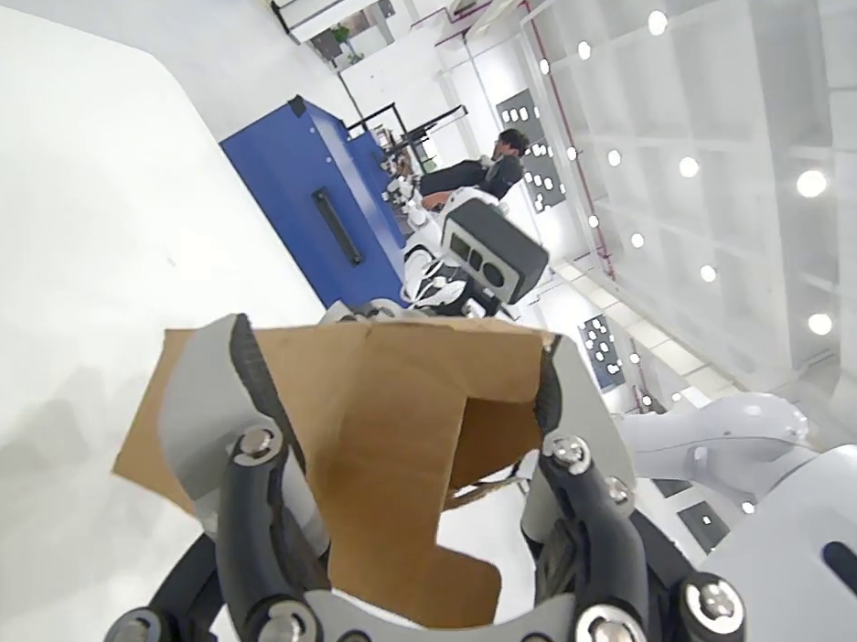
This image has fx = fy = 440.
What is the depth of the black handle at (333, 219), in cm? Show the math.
Actual size ~ 13.6 cm
Edges: (317, 190), (358, 265)
Size in the image = sqrt((358 - 317)**2 + (265 - 190)**2) = 85 px
Depth = focal length * actual size / size in the image = 440 * 13.6 / 85 = 70.4 cm
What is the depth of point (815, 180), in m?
3.46
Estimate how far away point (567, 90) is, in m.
6.33
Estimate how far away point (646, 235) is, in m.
6.22
